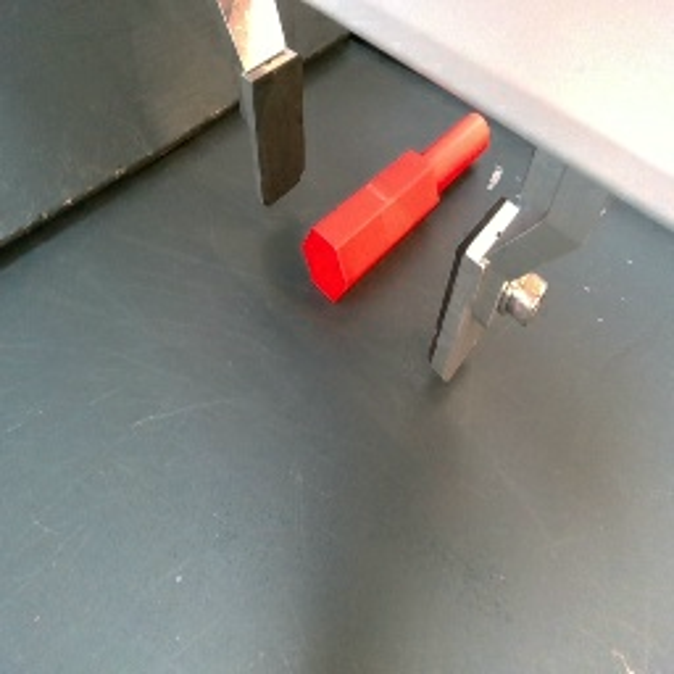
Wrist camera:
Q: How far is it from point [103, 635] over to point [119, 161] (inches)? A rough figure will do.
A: 6in
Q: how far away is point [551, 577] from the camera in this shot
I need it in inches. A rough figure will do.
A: 4in
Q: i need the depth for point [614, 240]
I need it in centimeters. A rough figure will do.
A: 17cm
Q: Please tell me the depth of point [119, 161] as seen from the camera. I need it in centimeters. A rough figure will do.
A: 18cm
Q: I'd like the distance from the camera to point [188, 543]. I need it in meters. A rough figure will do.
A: 0.11m
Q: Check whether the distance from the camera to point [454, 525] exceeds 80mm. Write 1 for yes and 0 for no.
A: 1
